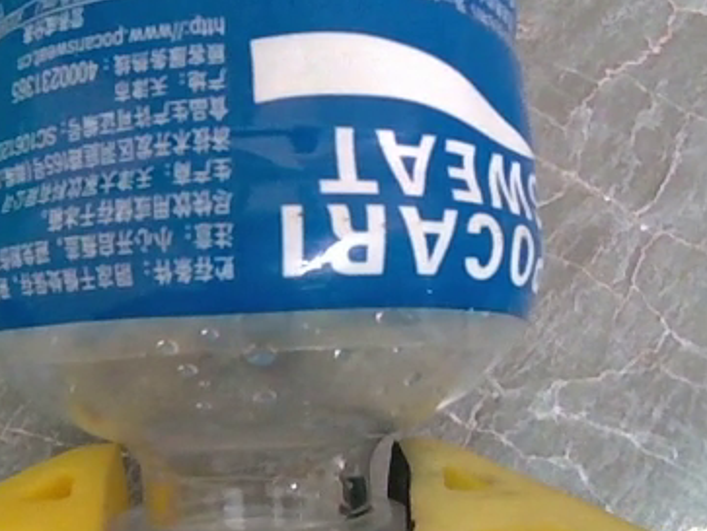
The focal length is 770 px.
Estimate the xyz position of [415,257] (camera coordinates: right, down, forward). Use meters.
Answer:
(0.005, -0.001, 0.069)

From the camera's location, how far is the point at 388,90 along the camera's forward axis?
68mm

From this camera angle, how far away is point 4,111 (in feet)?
0.228

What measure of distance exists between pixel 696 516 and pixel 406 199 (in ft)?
0.295

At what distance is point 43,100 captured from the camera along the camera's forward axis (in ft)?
0.220

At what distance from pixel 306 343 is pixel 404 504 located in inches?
1.03

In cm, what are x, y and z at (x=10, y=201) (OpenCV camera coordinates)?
(-3.2, -0.6, 6.8)

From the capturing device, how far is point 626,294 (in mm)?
133

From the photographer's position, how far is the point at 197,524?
0.235 ft

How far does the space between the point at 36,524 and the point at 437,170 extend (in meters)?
0.050

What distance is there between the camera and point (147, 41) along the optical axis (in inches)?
2.54

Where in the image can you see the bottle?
(242, 86)

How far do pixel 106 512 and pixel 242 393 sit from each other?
21 mm

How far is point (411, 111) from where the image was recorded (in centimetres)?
7.0

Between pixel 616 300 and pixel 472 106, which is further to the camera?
pixel 616 300

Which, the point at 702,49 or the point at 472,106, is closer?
the point at 472,106

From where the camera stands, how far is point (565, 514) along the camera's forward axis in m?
0.077
